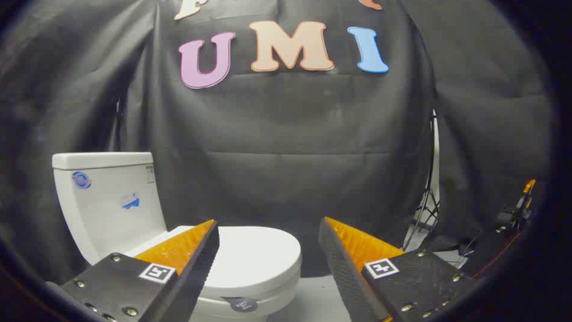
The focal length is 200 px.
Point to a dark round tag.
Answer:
(244, 304)

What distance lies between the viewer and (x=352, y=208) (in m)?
0.807

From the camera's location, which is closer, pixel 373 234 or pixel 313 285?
pixel 313 285

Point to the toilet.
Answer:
(250, 257)

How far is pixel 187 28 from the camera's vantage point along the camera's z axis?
0.750m

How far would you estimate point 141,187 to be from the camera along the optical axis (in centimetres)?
49.7

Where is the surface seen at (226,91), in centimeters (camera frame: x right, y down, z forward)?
(-26.2, -35.6, 80.0)

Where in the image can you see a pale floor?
(312, 309)

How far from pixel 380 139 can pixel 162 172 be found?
1.032m

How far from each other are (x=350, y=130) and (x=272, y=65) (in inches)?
18.48

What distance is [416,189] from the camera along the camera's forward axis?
0.832 m

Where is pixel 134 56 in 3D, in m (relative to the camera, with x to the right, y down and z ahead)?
(-0.811, -0.641, 0.670)

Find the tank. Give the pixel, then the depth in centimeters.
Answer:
[106,200], 33.2 centimeters

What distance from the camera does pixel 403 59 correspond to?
0.760 meters

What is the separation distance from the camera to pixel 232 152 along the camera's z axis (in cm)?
80.7

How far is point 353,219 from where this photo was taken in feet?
2.674

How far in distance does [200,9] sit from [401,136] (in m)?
1.368

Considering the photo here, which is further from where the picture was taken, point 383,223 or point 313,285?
point 383,223

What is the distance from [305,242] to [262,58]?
38.09 inches

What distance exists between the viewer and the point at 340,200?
80.1cm
